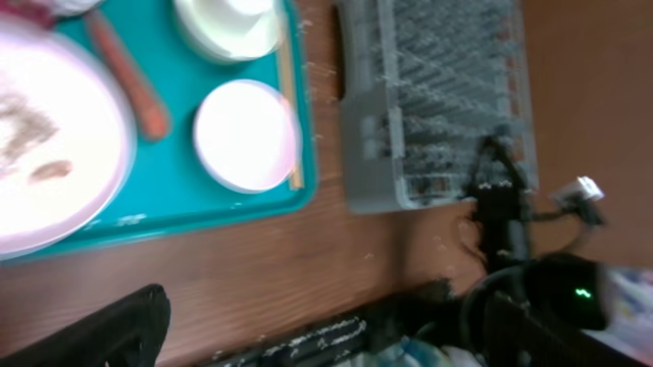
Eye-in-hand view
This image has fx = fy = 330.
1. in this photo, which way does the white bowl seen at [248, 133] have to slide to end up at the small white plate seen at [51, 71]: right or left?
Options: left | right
left
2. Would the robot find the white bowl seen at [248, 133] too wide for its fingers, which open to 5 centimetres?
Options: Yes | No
Yes
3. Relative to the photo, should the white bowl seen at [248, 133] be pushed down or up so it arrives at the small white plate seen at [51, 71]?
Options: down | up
up
